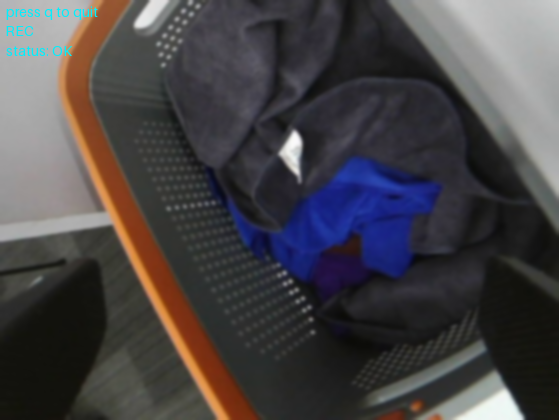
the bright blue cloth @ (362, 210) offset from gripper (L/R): right by 2.5 in
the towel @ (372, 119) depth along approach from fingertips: 11.0 in
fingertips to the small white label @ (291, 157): 10.0 in
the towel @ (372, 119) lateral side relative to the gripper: right
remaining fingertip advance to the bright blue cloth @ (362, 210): 10.2 in
